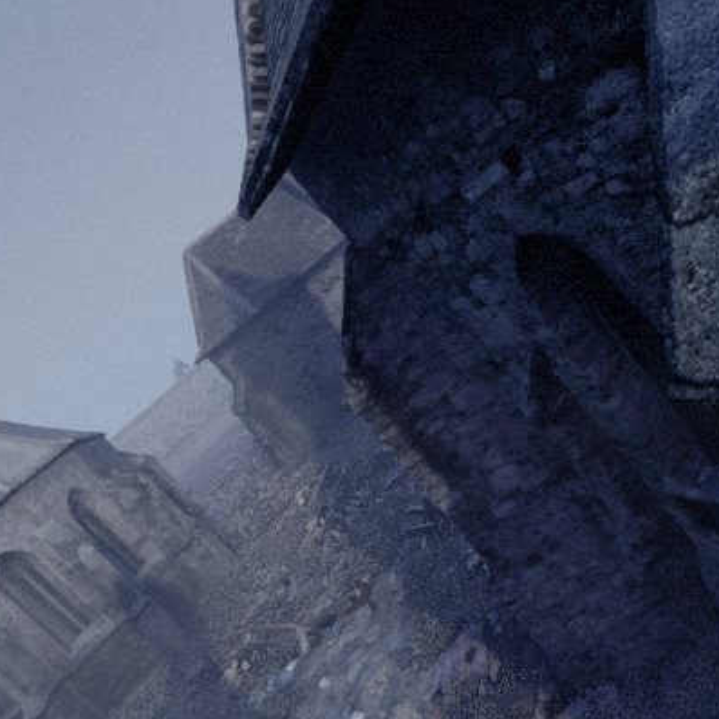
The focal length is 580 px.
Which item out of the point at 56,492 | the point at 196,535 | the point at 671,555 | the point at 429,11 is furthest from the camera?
the point at 196,535

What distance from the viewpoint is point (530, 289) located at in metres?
4.37

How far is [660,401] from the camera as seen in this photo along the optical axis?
4673 mm

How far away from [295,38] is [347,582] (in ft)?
44.9

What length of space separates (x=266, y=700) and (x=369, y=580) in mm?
3228

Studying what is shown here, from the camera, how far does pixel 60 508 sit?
1945 cm

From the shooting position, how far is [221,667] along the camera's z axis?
50.6 ft

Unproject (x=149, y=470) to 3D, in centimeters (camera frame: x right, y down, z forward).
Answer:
(-849, 442, 2424)

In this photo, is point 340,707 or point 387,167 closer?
point 387,167

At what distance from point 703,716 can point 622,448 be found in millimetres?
3330

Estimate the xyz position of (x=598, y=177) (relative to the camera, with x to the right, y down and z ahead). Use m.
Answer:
(1.32, -1.01, 3.07)

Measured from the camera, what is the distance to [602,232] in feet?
11.0

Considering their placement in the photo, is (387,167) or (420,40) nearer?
(420,40)

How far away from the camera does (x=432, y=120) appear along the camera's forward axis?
372cm

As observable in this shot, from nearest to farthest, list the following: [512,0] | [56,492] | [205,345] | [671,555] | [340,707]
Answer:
1. [512,0]
2. [671,555]
3. [340,707]
4. [56,492]
5. [205,345]

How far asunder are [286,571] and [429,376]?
1407cm

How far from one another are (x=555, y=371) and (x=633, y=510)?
1498 mm

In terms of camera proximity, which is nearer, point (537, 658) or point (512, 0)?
point (512, 0)

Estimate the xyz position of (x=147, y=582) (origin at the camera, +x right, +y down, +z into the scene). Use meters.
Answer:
(-7.07, 7.40, 20.31)

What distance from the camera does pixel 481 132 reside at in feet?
11.4

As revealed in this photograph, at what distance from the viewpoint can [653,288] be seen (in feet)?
11.0

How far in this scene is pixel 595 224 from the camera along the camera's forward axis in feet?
11.0

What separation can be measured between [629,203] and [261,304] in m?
23.8
